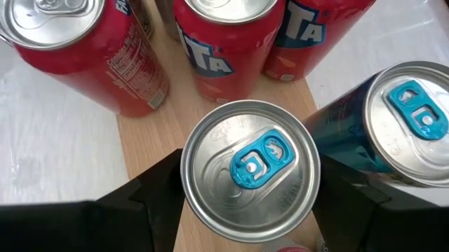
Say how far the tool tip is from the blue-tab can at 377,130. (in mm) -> Something like 56 mm.
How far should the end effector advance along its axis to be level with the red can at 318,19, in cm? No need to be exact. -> 5 cm along the approach axis.
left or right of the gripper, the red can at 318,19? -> That's right.
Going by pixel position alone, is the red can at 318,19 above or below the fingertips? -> The red can at 318,19 appears above the fingertips in the image.
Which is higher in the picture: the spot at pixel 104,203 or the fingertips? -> The fingertips are higher in the picture.
